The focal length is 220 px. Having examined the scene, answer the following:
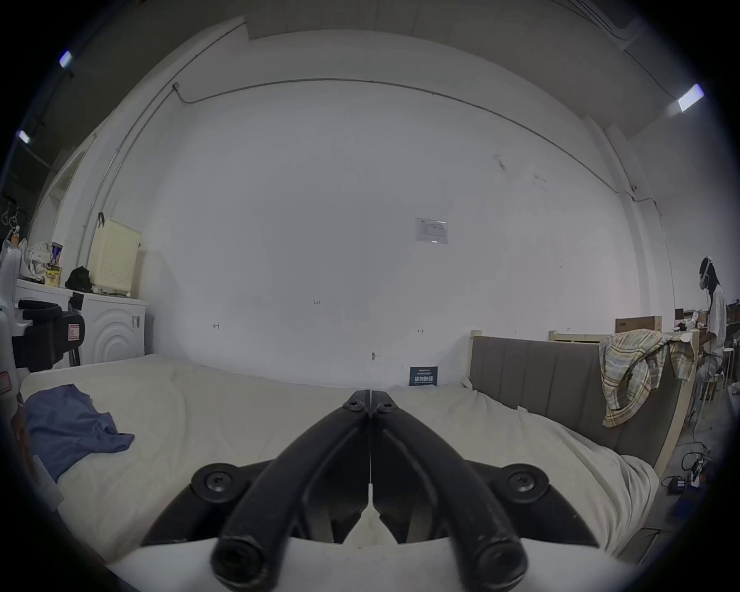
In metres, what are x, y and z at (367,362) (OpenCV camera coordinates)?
(-0.011, 0.375, 1.208)

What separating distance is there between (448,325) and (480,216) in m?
0.849

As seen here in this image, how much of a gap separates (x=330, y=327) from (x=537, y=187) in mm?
2266

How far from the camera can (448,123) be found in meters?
1.511

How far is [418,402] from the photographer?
887 millimetres

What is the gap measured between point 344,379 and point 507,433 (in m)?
0.884

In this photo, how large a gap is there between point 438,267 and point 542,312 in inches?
39.39

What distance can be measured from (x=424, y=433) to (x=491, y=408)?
917 millimetres

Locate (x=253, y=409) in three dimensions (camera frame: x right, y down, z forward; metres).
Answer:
(-0.424, 0.410, 0.658)

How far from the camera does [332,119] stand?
1.382 meters

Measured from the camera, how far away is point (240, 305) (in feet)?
3.830

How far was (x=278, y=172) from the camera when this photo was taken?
128.6 centimetres

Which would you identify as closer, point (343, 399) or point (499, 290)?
point (343, 399)

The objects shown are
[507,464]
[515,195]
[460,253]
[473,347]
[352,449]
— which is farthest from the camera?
[515,195]

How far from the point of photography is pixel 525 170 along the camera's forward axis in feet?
5.113

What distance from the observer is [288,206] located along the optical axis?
1266mm

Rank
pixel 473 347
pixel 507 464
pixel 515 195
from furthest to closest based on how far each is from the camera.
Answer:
pixel 515 195 → pixel 473 347 → pixel 507 464

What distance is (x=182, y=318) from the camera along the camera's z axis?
110.8 centimetres

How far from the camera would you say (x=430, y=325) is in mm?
1276

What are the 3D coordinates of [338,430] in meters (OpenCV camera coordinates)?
(-0.012, 0.051, 0.073)

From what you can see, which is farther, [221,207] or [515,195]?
[515,195]

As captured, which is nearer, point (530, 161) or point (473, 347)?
point (473, 347)

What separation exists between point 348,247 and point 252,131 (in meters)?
1.374
